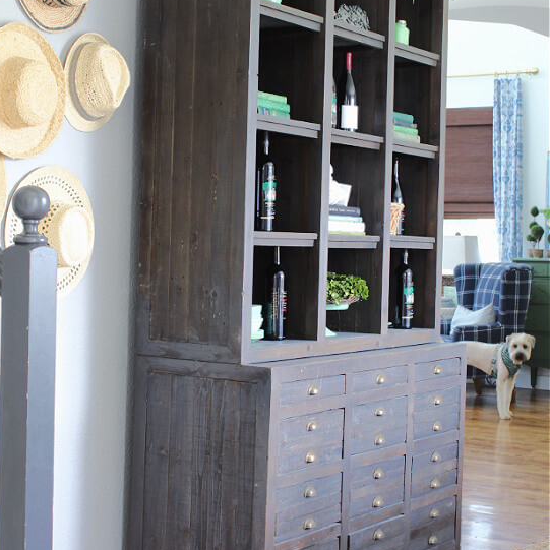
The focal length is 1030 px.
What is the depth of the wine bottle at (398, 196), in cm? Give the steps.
Edges: (398, 159), (396, 235)
True size ≈ 30.6 cm
Apparent size = √((398 − 396)² + (235 − 159)²) = 76 px
Depth = focal length × true size ÷ apparent size = 1030 × 30.6 ÷ 76 = 414.7 cm
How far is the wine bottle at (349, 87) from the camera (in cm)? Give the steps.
Edges: (351, 52), (348, 131)
True size ≈ 27.9 cm
Apparent size = √((351 − 348)² + (131 − 52)²) = 79 px
Depth = focal length × true size ÷ apparent size = 1030 × 27.9 ÷ 79 = 363.8 cm
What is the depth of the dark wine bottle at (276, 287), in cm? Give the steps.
Edges: (277, 246), (274, 340)
True size ≈ 30.8 cm
Apparent size = √((277 − 274)² + (340 − 246)²) = 94 px
Depth = focal length × true size ÷ apparent size = 1030 × 30.8 ÷ 94 = 337.5 cm
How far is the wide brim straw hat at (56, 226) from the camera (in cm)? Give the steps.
Edges: (58, 167), (58, 295)
True size ≈ 37.5 cm
Apparent size = 295 − 167 = 128 px
Depth = focal length × true size ÷ apparent size = 1030 × 37.5 ÷ 128 = 301.8 cm
